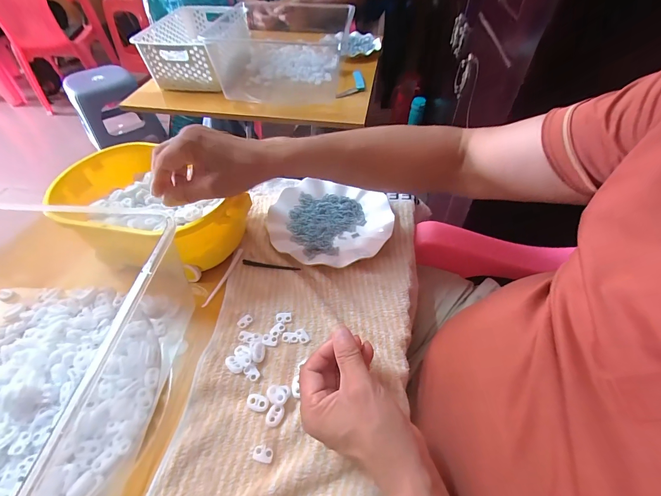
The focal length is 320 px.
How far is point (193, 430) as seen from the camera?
0.31 metres

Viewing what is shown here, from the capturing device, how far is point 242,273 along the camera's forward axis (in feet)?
1.41

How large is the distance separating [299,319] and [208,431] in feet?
0.48

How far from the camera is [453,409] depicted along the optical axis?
27.0cm

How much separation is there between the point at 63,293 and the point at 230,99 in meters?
0.55

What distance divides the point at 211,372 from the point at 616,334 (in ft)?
1.16

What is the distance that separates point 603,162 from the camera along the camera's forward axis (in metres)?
0.26

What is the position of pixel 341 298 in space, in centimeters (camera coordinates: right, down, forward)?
(1.3, 6.3, 39.7)

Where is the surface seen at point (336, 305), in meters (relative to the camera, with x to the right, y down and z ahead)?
(0.008, 0.071, 0.392)

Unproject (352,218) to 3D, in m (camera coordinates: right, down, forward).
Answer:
(0.034, -0.046, 0.489)

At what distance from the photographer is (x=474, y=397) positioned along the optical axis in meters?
0.26

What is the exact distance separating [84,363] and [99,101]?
1.49m

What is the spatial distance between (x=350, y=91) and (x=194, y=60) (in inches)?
14.83

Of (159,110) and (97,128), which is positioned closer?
(159,110)

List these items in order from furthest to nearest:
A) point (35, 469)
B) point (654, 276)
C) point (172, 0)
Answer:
1. point (172, 0)
2. point (654, 276)
3. point (35, 469)

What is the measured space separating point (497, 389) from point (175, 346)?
33.6 centimetres

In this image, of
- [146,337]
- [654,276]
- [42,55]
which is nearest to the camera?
[654,276]

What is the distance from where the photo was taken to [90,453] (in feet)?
0.98

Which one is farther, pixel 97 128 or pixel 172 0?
pixel 97 128

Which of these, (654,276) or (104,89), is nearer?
(654,276)

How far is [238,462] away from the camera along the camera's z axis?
0.29 meters

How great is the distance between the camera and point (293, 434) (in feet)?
1.01

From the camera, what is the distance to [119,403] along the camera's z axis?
0.32 metres
